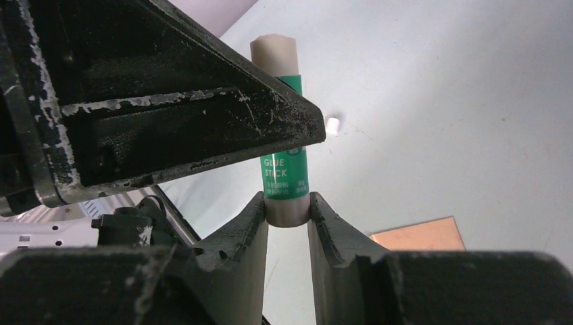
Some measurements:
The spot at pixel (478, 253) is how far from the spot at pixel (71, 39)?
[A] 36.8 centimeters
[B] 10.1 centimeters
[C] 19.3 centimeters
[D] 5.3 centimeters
[B]
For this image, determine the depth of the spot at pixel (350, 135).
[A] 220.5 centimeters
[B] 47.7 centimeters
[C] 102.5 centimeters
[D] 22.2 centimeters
[B]
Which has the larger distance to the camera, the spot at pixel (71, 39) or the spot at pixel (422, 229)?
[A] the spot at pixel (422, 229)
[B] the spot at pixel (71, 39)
[A]
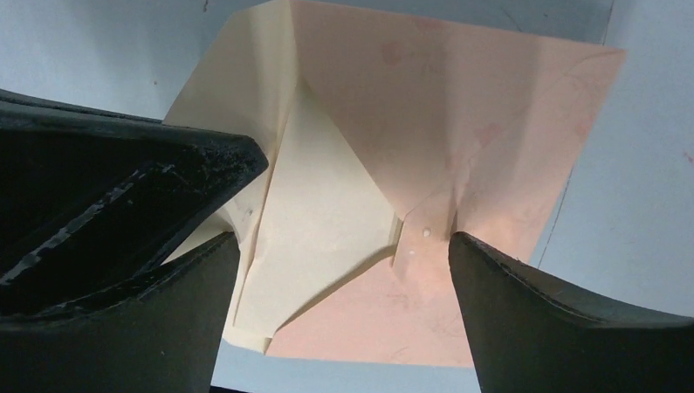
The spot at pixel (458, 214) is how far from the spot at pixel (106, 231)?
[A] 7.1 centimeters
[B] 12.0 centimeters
[B]
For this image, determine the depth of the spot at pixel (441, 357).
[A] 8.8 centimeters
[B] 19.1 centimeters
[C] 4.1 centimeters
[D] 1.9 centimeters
[B]
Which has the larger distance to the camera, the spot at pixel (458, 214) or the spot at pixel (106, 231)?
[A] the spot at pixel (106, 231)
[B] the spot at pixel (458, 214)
[B]
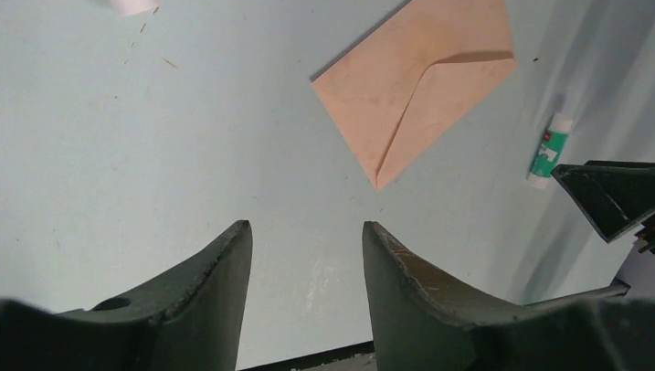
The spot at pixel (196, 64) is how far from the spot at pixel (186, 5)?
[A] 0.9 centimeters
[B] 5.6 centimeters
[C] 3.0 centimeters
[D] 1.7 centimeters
[C]
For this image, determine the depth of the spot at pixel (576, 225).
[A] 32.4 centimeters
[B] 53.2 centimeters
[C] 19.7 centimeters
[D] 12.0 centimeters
[B]
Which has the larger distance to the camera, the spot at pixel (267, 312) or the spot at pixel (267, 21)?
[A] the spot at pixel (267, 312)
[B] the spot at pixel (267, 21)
[A]
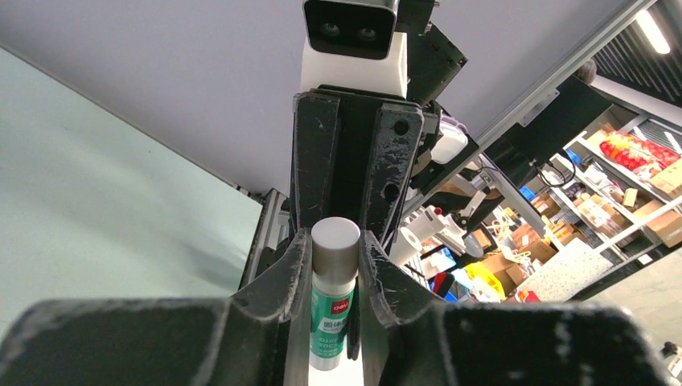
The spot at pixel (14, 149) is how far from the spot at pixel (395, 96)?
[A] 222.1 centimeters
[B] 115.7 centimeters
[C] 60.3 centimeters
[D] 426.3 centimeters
[C]
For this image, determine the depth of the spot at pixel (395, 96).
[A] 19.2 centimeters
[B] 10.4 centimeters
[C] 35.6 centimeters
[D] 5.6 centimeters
[A]
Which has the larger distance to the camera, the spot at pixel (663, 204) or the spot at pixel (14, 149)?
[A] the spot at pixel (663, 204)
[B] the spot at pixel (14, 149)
[A]
